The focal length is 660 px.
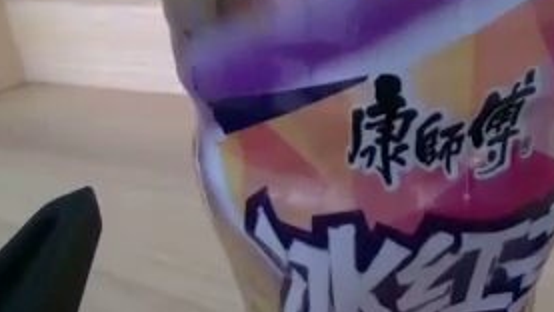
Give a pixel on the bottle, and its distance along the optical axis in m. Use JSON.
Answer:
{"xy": [403, 215], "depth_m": 0.079}

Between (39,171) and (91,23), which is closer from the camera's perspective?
(39,171)

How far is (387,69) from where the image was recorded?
7.2 cm

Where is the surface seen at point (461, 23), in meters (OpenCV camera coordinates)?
(0.020, -0.014, 0.070)

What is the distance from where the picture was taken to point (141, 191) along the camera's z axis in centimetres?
40.7

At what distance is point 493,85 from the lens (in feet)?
0.241

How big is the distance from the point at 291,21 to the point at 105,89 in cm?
56.5

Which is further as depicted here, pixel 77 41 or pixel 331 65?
pixel 77 41

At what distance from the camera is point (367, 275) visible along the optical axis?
3.30 inches

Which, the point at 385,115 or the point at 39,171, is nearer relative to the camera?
the point at 385,115

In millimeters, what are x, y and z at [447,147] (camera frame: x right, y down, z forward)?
(20, -1, 77)

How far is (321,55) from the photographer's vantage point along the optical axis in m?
0.073

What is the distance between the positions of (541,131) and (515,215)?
11 millimetres

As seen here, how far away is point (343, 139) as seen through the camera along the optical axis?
3.02 inches

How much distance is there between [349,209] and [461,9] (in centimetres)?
2.6

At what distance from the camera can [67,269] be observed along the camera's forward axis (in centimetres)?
10.4

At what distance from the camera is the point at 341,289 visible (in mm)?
86

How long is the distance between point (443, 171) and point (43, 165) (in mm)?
426
